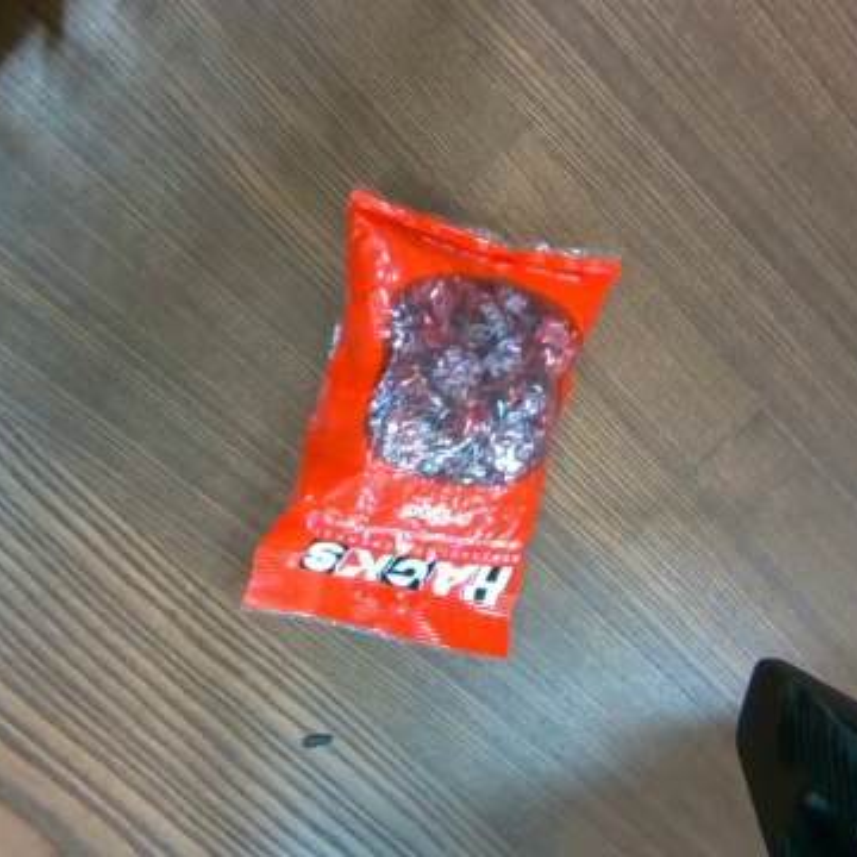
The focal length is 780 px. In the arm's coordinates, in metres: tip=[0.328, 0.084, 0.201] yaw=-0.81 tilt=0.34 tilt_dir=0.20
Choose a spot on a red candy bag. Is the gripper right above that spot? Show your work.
Red candy bag: at (436, 429)
Where the gripper would land: (253, 425)
Gap right in the image ≈ 0.064 m
Gap up in the image ≈ 0.003 m
Image right, in the arm's axes = (cos(yaw), sin(yaw)) = (cos(-0.81), sin(-0.81)) = (0.689, -0.724)
Image up, in the arm's axes = (-sin(yaw), cos(yaw)) = (0.724, 0.689)
Move = gap right × image right + gap up × image up = 0.064 × (0.689, -0.724) + 0.003 × (0.724, 0.689) = (0.046, -0.044) m
Goal = tip + move = (0.328, 0.084) + (0.046, -0.044) = (0.374, 0.040) m
Length of the move = √(0.046² + (-0.044)²) = 0.064 m
Lined up (within 0.02 m)? 0.064 ≥ 0.02, so no
